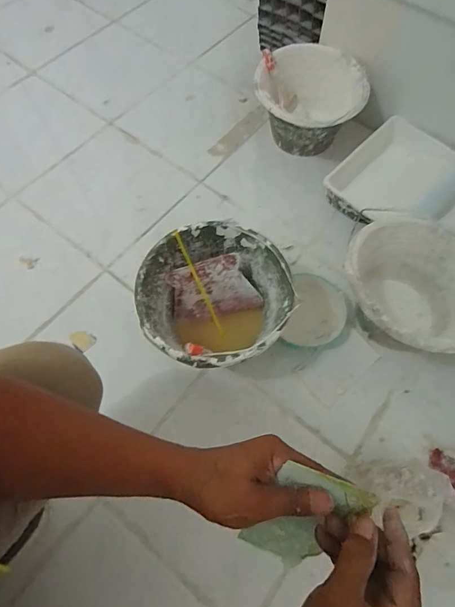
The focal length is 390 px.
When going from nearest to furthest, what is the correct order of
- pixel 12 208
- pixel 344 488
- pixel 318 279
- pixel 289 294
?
pixel 344 488
pixel 289 294
pixel 318 279
pixel 12 208

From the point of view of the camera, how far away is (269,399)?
0.73 metres

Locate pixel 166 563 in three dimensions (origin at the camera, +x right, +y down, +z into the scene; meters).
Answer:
(-0.093, 0.407, 0.632)

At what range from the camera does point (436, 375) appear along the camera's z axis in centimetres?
74.2

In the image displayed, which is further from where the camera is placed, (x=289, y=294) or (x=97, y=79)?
(x=97, y=79)

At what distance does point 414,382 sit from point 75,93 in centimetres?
121.2

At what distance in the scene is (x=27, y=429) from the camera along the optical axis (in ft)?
1.14

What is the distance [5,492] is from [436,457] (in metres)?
0.65

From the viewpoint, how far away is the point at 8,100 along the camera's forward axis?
1091mm

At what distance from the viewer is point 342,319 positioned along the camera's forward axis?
0.77 meters

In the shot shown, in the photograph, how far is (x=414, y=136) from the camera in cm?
92.9

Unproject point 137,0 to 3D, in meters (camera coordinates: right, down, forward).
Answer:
(-0.297, -1.012, 1.285)

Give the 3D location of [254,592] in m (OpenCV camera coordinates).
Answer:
(0.043, 0.438, 0.605)

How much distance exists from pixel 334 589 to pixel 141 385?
1.676 ft

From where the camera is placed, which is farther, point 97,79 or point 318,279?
point 97,79

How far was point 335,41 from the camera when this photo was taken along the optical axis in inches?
35.44

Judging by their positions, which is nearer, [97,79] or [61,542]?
[61,542]

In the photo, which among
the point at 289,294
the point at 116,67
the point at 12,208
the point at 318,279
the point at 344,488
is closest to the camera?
the point at 344,488

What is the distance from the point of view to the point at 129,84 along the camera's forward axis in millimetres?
1175

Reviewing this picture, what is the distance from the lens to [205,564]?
2.056 feet

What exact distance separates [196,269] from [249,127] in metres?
0.52

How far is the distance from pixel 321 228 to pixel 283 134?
25.1 centimetres

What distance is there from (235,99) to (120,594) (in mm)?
1121
